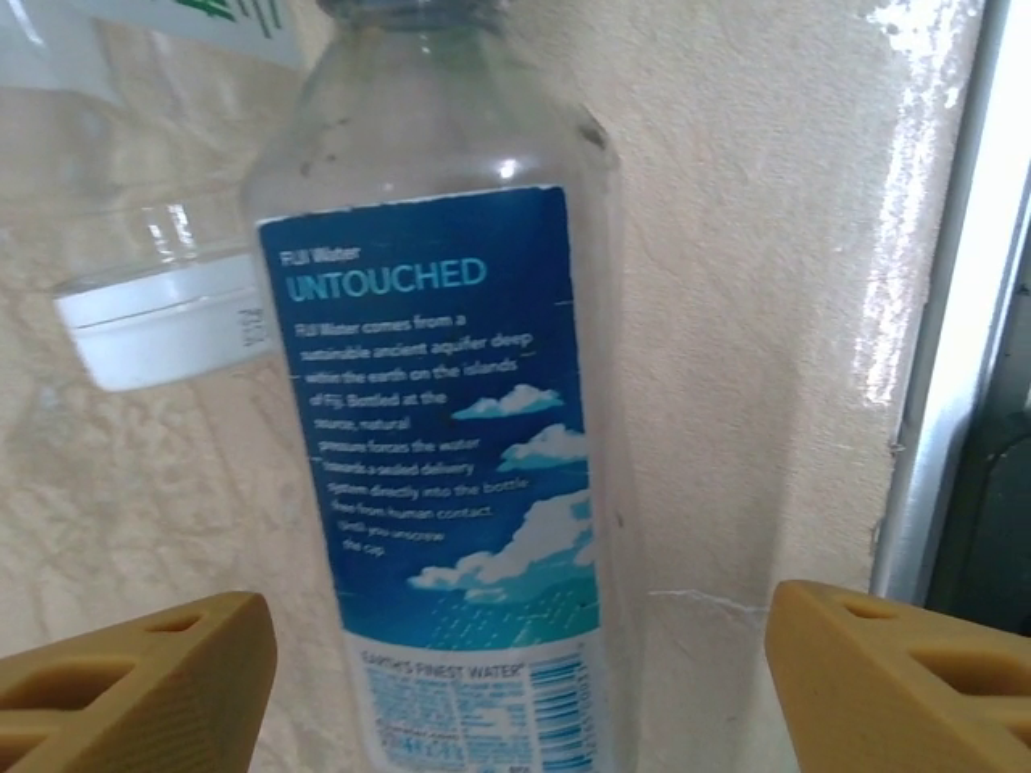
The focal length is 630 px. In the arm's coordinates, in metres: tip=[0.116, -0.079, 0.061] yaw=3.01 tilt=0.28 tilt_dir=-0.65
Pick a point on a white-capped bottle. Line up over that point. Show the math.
White-capped bottle: pixel (163, 322)
Spot straight below the gripper: (514, 611)
Gap right in the picture ~ -0.058 m
Gap up in the picture ~ 0.040 m
Picture right, in the arm's axes = (cos(yaw), sin(yaw)) = (cos(3.01), sin(3.01)) = (-0.991, 0.131)
Picture up, in the arm's axes = (-sin(yaw), cos(yaw)) = (-0.131, -0.991)
Move = gap right * picture right + gap up * picture up = -0.058 * (-0.991, 0.131) + 0.040 * (-0.131, -0.991) = (0.052, -0.047) m
Target = tip + move = (0.116, -0.079) + (0.052, -0.047) = (0.168, -0.126) m
Distance to move = sqrt(0.052**2 + (-0.047)**2) = 0.070 m
Already lined up (within 0.02 m)? 0.070 >= 0.02, so no
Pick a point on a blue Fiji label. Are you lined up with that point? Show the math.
Blue Fiji label: pixel (443, 419)
Spot straight below the gripper: (514, 611)
Gap right in the picture ~ -0.007 m
Gap up in the picture ~ 0.033 m
Picture right, in the arm's axes = (cos(yaw), sin(yaw)) = (cos(3.01), sin(3.01)) = (-0.991, 0.131)
Picture up, in the arm's axes = (-sin(yaw), cos(yaw)) = (-0.131, -0.991)
Move = gap right * picture right + gap up * picture up = -0.007 * (-0.991, 0.131) + 0.033 * (-0.131, -0.991) = (0.003, -0.034) m
Target = tip + move = (0.116, -0.079) + (0.003, -0.034) = (0.119, -0.113) m
Distance to move = sqrt(0.003**2 + (-0.034)**2) = 0.034 m
Lined up (within 0.02 m)? 0.034 >= 0.02, so no
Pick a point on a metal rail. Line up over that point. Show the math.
Metal rail: pixel (951, 322)
Spot straight below the gripper: (514, 611)
Gap right in the picture ~ 0.071 m
Gap up in the picture ~ 0.037 m
Picture right, in the arm's axes = (cos(yaw), sin(yaw)) = (cos(3.01), sin(3.01)) = (-0.991, 0.131)
Picture up, in the arm's axes = (-sin(yaw), cos(yaw)) = (-0.131, -0.991)
Move = gap right * picture right + gap up * picture up = 0.071 * (-0.991, 0.131) + 0.037 * (-0.131, -0.991) = (-0.075, -0.027) m
Target = tip + move = (0.116, -0.079) + (-0.075, -0.027) = (0.041, -0.106) m
Distance to move = sqrt((-0.075)**2 + (-0.027)**2) = 0.080 m
Already lined up (within 0.02 m)? 0.080 >= 0.02, so no
